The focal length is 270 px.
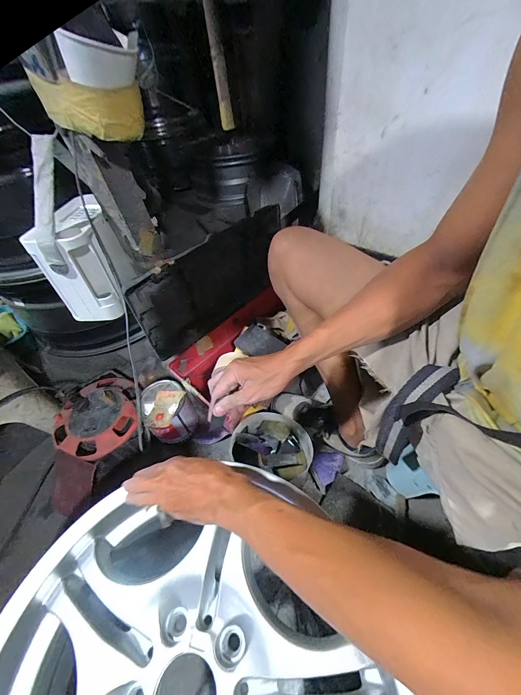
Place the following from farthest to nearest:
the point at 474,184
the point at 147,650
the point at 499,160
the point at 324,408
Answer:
1. the point at 324,408
2. the point at 147,650
3. the point at 474,184
4. the point at 499,160

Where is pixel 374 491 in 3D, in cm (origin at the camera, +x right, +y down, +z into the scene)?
(22.9, 28.9, 54.9)

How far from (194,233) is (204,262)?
657 millimetres

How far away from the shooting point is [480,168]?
0.819 feet

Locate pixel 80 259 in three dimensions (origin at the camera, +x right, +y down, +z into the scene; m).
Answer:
(-0.299, -0.147, 0.455)

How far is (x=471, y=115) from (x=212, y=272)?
46.8cm

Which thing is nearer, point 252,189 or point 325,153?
point 325,153

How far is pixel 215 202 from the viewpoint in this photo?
109.5 centimetres

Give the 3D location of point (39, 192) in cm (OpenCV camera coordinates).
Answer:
(-31.3, -21.8, 38.7)

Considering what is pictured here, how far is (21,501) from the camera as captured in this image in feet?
1.959

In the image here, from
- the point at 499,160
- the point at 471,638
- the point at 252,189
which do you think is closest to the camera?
the point at 471,638

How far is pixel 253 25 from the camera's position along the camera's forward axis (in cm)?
60.2

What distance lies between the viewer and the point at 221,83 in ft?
1.757

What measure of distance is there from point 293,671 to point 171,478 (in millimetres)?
225

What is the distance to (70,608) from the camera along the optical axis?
33.6cm

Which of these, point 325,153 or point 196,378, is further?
point 196,378

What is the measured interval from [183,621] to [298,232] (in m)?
0.574

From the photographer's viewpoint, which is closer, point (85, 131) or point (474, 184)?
point (474, 184)

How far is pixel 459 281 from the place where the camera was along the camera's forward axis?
0.341 metres

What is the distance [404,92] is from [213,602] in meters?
0.710

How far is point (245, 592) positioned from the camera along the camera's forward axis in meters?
0.326

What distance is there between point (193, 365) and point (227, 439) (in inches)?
7.64

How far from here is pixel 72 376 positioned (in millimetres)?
793
